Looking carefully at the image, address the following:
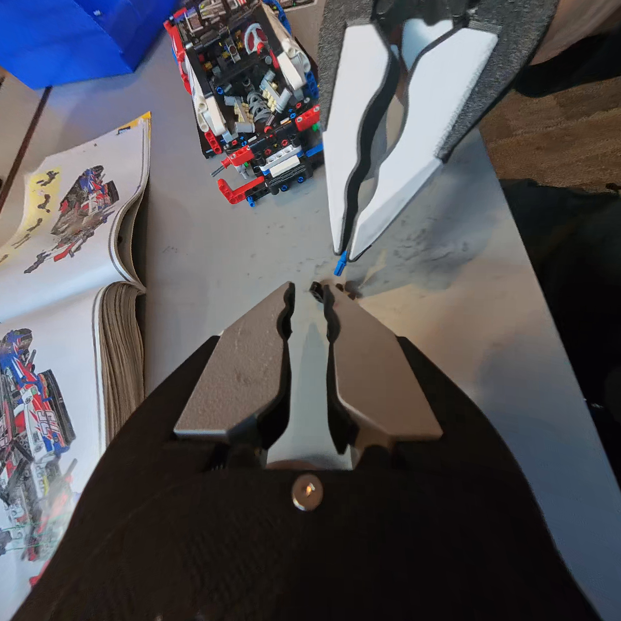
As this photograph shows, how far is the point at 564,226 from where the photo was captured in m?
0.24

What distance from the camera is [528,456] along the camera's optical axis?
0.13 metres

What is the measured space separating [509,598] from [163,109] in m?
0.47

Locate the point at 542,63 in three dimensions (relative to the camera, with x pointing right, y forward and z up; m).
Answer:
(0.151, 0.170, 0.161)

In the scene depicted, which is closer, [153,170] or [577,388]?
[577,388]

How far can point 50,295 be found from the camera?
0.771ft

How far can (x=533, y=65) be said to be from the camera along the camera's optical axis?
16.7cm

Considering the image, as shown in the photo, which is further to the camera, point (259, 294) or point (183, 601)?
point (259, 294)

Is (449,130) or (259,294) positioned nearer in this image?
(449,130)

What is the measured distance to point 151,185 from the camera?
291 millimetres

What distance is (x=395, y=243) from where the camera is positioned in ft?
0.62

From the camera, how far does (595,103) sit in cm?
87.9

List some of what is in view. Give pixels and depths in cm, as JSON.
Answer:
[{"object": "half-built car model", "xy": [252, 101], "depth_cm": 23.5}, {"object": "blue bin", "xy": [67, 33], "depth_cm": 35.0}, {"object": "pin", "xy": [340, 264], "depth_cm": 15.8}]

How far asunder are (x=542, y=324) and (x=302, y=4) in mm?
441

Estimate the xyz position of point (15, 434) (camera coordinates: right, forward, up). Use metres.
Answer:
(-0.218, 0.192, -0.092)

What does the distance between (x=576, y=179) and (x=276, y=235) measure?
110.9 cm

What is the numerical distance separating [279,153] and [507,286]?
0.661ft

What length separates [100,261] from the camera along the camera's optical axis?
22.4 cm
